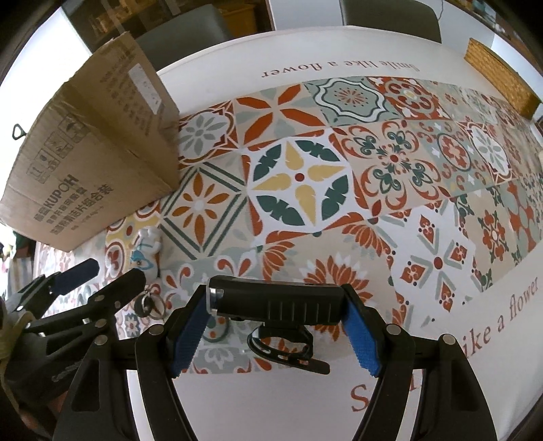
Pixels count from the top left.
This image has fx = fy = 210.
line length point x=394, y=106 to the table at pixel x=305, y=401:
30.2 cm.
